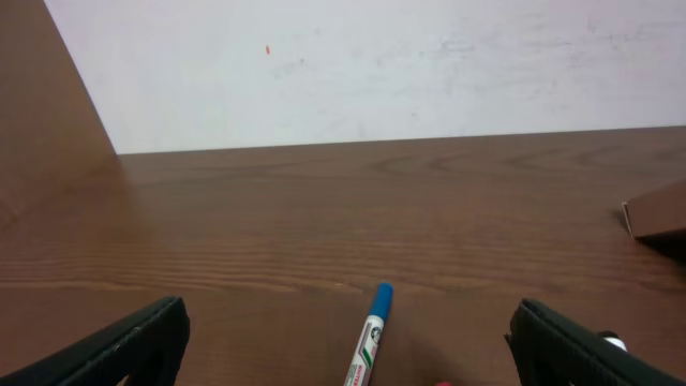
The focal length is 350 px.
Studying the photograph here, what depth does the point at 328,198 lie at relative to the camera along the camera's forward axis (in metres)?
0.472

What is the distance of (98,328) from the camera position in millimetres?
316

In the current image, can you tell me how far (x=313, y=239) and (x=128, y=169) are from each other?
446 mm

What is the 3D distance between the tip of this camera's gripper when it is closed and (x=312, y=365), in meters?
0.199

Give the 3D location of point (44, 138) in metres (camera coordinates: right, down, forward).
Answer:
(-0.496, -0.090, 0.566)

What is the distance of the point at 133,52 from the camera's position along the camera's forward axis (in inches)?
23.24

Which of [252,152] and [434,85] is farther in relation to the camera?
[252,152]

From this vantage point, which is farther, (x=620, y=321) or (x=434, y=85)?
(x=434, y=85)

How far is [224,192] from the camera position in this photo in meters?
0.519

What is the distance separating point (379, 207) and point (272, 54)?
314 millimetres

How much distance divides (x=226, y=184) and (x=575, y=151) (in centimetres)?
52.7

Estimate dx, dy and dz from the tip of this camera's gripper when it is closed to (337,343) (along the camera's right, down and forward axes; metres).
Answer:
(-0.007, 0.087, 0.184)

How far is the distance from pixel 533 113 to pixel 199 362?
1.851 feet

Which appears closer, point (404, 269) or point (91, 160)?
point (404, 269)

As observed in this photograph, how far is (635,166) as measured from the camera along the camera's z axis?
1.509 feet

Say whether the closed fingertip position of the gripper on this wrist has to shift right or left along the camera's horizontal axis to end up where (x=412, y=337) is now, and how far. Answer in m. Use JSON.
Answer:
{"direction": "right", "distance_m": 0.053}

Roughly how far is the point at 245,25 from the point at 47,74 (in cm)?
34.5

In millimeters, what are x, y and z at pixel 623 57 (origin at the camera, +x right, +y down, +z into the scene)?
(398, -195, 495)

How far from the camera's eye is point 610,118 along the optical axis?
544 millimetres

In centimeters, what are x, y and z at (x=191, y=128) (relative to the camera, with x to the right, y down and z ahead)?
(-29.3, -12.3, 65.5)

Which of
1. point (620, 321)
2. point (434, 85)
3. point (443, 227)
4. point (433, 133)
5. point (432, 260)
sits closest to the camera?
point (620, 321)

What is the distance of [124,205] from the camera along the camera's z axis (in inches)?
20.43

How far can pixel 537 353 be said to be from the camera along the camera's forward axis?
0.082 metres

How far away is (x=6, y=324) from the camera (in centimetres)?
33.3

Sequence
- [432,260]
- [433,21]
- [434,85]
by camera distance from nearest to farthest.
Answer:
[432,260] < [433,21] < [434,85]

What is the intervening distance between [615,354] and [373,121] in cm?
55.4

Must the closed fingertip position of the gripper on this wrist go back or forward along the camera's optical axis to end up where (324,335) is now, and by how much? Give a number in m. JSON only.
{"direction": "forward", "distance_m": 0.192}
